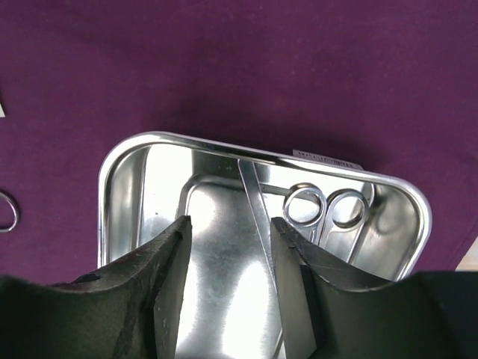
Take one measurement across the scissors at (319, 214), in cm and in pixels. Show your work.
True size ~ 5.4 cm
Opposite edges: (283, 210), (364, 221)
Apparent size = sqrt((364 - 283)**2 + (221 - 210)**2) = 82 px
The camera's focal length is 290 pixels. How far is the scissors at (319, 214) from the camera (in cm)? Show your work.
Depth = focal length * true size / apparent size = 290 * 5.4 / 82 = 19.1 cm
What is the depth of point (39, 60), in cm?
15.0
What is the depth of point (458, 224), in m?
0.189
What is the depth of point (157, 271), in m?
0.084
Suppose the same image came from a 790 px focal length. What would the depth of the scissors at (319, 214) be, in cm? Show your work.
Depth = focal length * true size / apparent size = 790 * 5.4 / 82 = 52.0 cm
